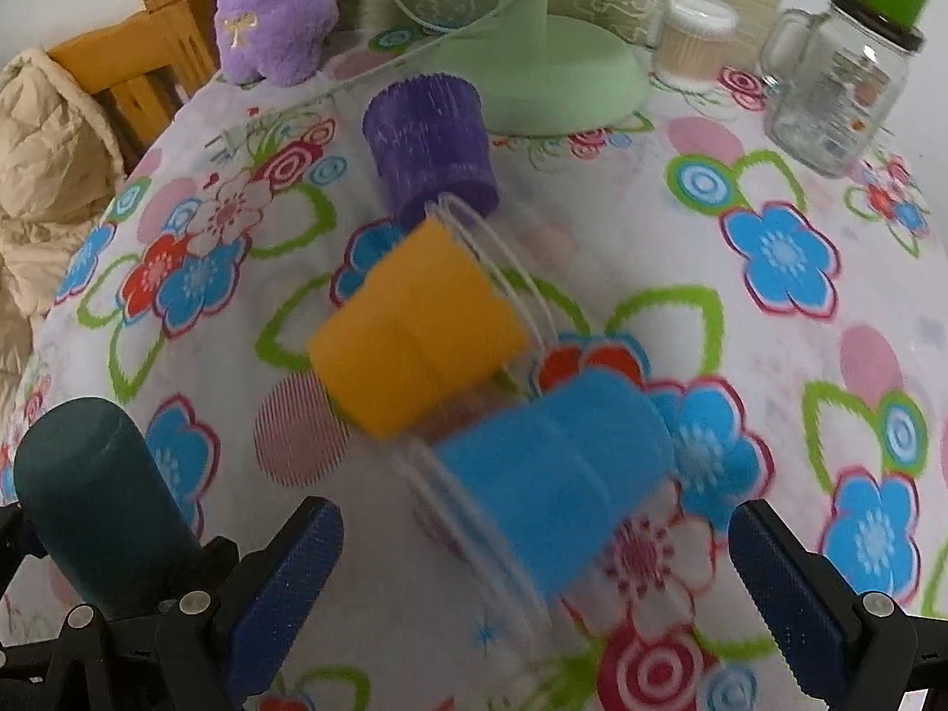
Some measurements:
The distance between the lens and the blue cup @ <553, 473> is 13.8cm.
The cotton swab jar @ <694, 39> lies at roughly 27.4cm from the camera.
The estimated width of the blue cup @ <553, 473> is 5.7cm.
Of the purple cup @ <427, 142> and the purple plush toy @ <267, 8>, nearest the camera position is the purple cup.
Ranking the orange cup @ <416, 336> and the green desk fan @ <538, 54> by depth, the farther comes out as the green desk fan.
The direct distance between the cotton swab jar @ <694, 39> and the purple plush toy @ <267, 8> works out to 34.6cm.
